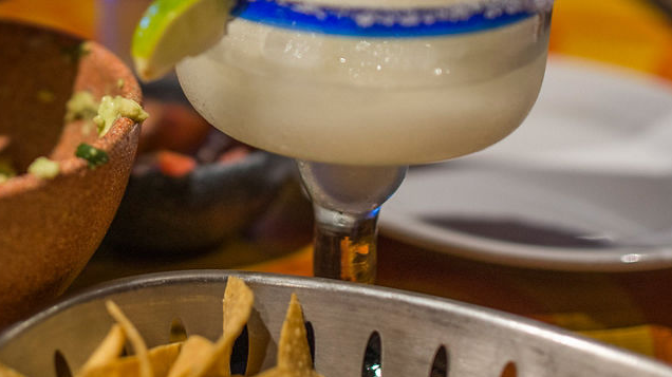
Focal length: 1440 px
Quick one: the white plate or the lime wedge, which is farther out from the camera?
the white plate

